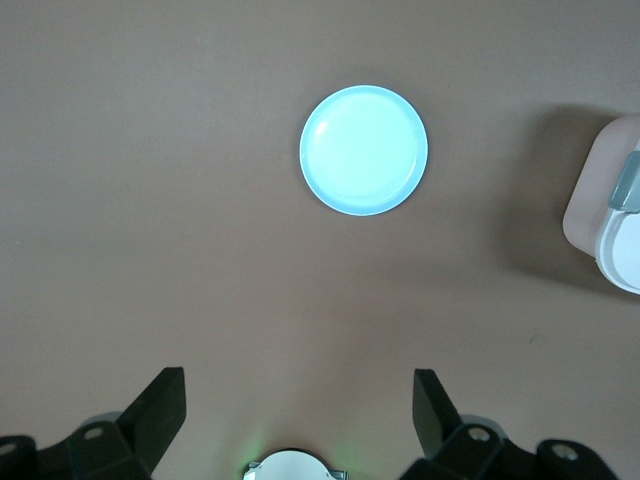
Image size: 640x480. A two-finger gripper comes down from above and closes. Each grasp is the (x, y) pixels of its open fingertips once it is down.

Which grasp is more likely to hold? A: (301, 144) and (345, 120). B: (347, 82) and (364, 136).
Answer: B

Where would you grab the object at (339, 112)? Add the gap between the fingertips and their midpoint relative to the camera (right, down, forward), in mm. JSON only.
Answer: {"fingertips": [[312, 107], [356, 139]], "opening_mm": 79, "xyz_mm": [17, -178, 573]}

